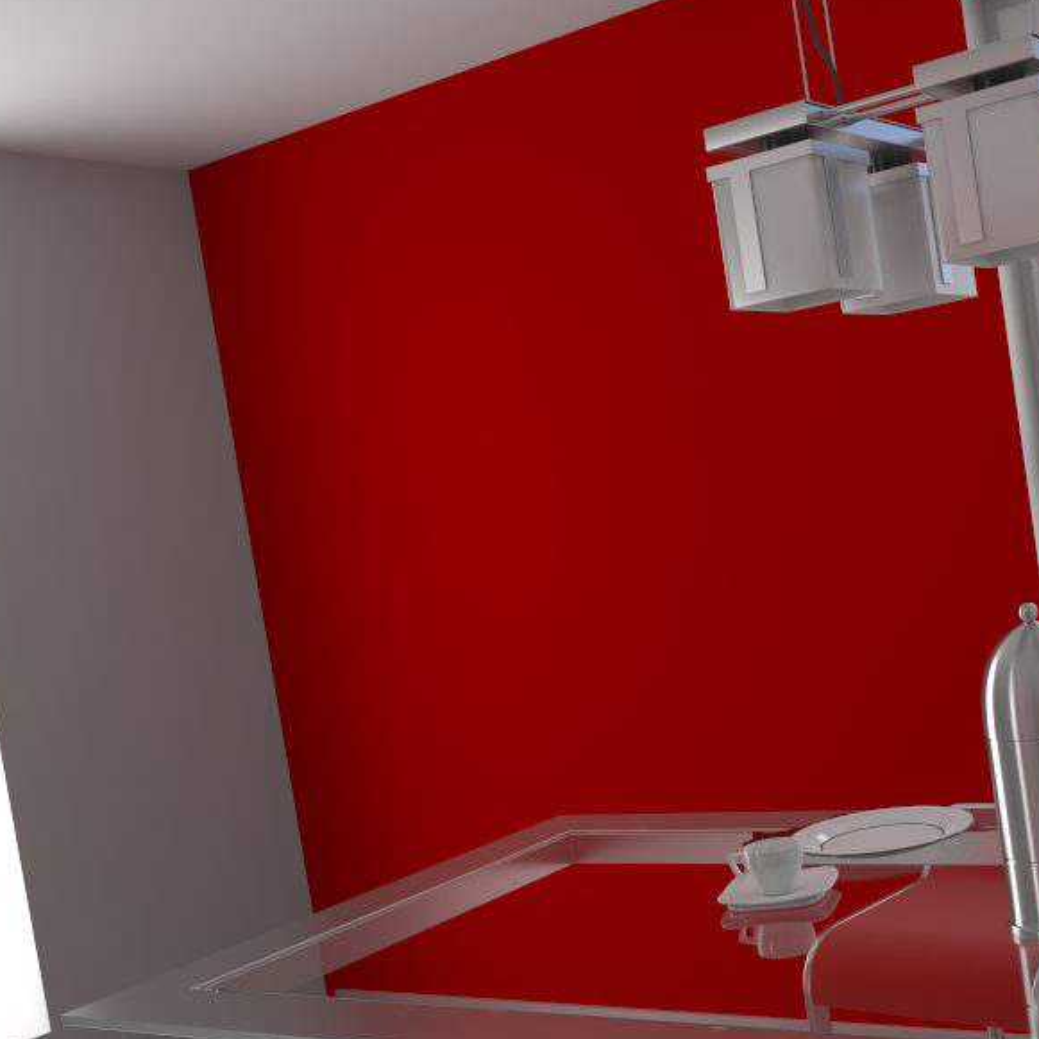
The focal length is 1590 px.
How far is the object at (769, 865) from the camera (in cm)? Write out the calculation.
Endpoints: (742, 854), (803, 854)
Physical size ≈ 6.3 cm
Apparent size = 803 − 742 = 61 px
Depth = focal length × physical size / apparent size = 1590 × 6.3 / 61 = 164.2 cm
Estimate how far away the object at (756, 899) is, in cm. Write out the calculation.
Endpoints: (719, 893), (835, 882)
Physical size ≈ 12.0 cm
Apparent size = √((835 − 719)² + (893 − 882)²) = 117 px
Depth = focal length × physical size / apparent size = 1590 × 12.0 / 117 = 163.1 cm
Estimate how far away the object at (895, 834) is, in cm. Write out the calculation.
Endpoints: (800, 842), (972, 817)
Physical size ≈ 20.0 cm
Apparent size = √((972 − 800)² + (842 − 817)²) = 174 px
Depth = focal length × physical size / apparent size = 1590 × 20.0 / 174 = 182.8 cm
